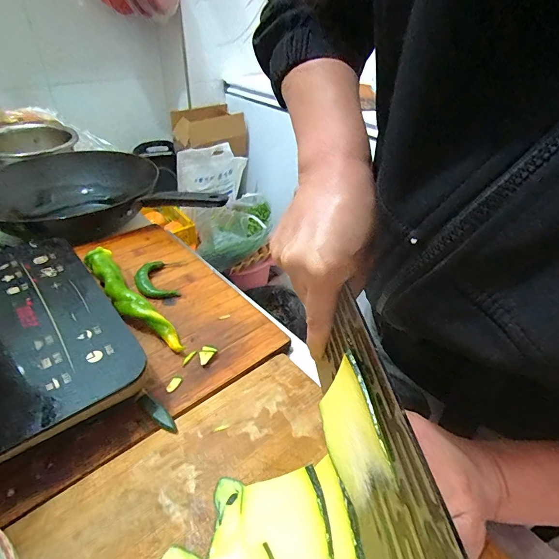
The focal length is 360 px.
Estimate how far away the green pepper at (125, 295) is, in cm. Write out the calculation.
Edge pixels: (90, 250), (177, 353)
Actual span: about 17.3 cm
Span in the image = sqrt((177 - 90)^2 + (353 - 250)^2) = 135 px
Depth = focal length * actual span / span in the image = 360 * 17.3 / 135 = 46.1 cm
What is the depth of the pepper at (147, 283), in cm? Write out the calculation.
Edge pixels: (134, 275), (180, 295)
Actual span: about 7.1 cm
Span in the image = sqrt((180 - 134)^2 + (295 - 275)^2) = 50 px
Depth = focal length * actual span / span in the image = 360 * 7.1 / 50 = 51.1 cm
